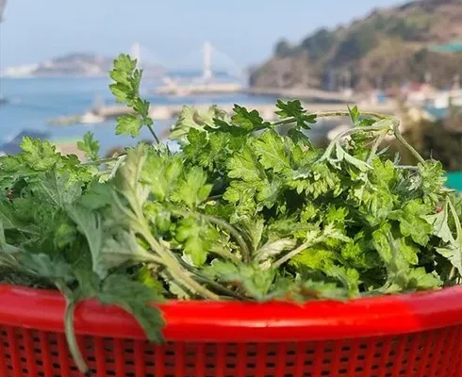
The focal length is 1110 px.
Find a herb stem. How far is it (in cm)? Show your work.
Pixel: (329, 116)
Edge pixels: (272, 122), (386, 115)
Size in the image = sqrt((386 - 272)^2 + (122 - 115)^2) = 114 px
Actual size ≈ 7.5 cm
Distance from the camera = focal length * actual size / size in the image = 1110 * 7.5 / 114 = 73.0 cm
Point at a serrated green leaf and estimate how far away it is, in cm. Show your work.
Pixel: (272, 152)
Edge pixels: (261, 135), (282, 170)
Size in the image = sqrt((282 - 261)^2 + (170 - 135)^2) = 41 px
Actual size ≈ 2.4 cm
Distance from the camera = focal length * actual size / size in the image = 1110 * 2.4 / 41 = 65.0 cm
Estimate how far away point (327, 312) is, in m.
0.586
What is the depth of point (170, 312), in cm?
57.9
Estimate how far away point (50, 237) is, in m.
0.609
